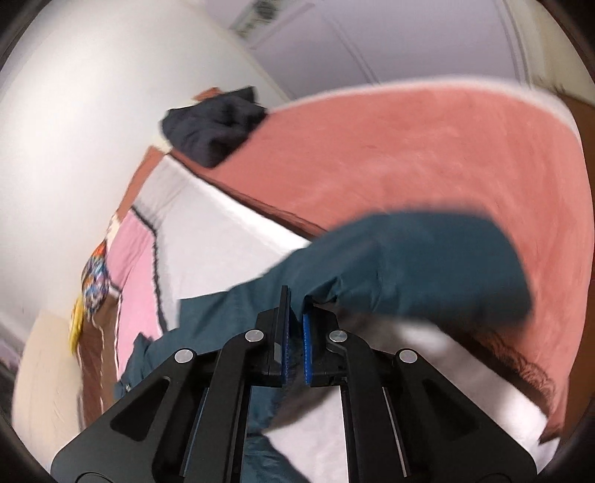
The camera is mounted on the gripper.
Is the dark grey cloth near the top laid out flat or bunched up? It is bunched up in a crumpled heap.
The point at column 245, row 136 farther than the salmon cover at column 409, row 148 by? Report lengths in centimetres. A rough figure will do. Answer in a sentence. The point at column 245, row 136 is 47cm farther back.
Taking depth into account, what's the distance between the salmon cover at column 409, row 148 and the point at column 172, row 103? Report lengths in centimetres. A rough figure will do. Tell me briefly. Around 154cm, point to point.
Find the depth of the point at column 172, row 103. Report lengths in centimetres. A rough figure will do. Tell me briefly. 117cm or so.
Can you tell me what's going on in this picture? A black two-fingered gripper is holding a piece of dark teal fabric above a surface covered in cloth. Salmon, white and pink fabrics are spread below it, with a dark grey bundle near a pale wall. Part of a pale lavender panelled surface is visible at the top.
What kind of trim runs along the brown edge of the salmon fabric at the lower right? It has a dark, lacy-looking patterned trim.
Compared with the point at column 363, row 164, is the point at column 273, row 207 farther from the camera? Yes.
